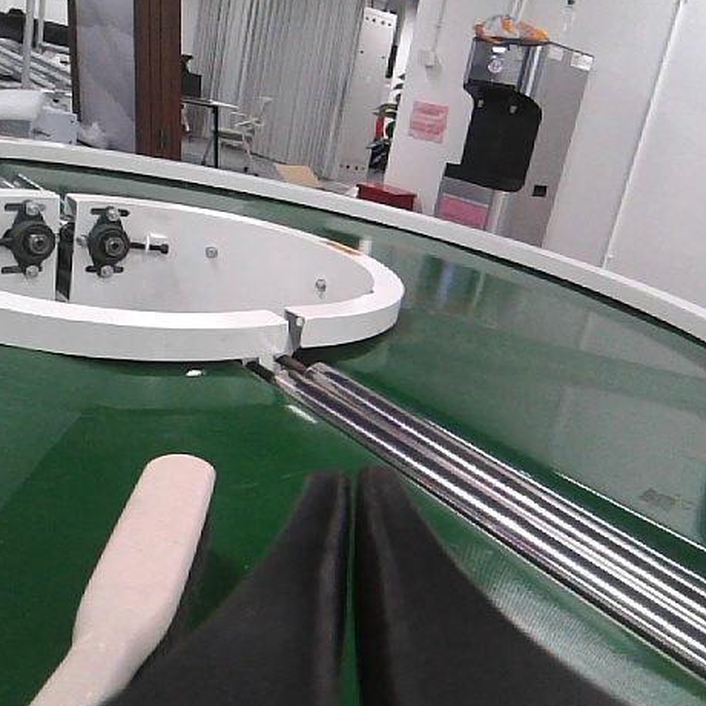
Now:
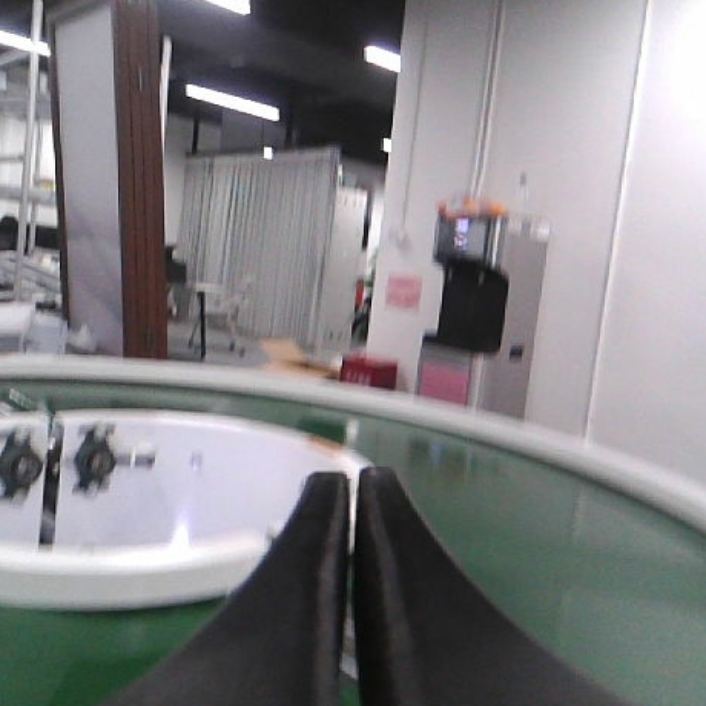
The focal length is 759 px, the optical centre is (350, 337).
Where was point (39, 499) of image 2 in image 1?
[51, 275]
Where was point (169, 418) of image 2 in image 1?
[183, 206]
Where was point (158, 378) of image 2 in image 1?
[172, 176]
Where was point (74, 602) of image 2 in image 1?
[87, 349]
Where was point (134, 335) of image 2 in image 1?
[147, 135]
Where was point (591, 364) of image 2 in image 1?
[614, 208]
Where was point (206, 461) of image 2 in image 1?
[221, 253]
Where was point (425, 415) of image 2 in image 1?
[443, 232]
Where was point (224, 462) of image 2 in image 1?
[238, 256]
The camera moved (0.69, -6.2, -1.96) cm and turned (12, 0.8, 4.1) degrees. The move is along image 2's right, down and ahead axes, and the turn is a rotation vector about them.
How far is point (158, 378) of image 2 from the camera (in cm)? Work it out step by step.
Same point in image 1: (172, 176)
Lens distortion: small
With the camera's turn undone = (172, 176) rotated by (-12, -0.8, -4.1) degrees = (159, 350)
Shift in y = 350 - 378 = -28 px
Pixels from centre = 350 - 337 = 13 px
Depth = (focal length · move down - pixels from centre · move ahead) / shift = (759 · (-6.2) - 13 · (-1.96)) / (-28) = (-4705.8 - (-25.48)) / (-28) = -4680.32 / (-28) = 167.2 cm
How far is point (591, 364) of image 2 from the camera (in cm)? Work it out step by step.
Same point in image 1: (614, 208)
Lens distortion: small
With the camera's turn undone = (614, 208) rotated by (-12, -0.8, -4.1) degrees = (594, 351)
Shift in y = 351 - 364 = -13 px
Pixels from centre = 351 - 337 = 14 px
Depth = (focal length · move down - pixels from centre · move ahead) / shift = (759 · (-6.2) - 14 · (-1.96)) / (-13) = (-4705.8 - (-27.44)) / (-13) = -4678.36 / (-13) = 359.9 cm
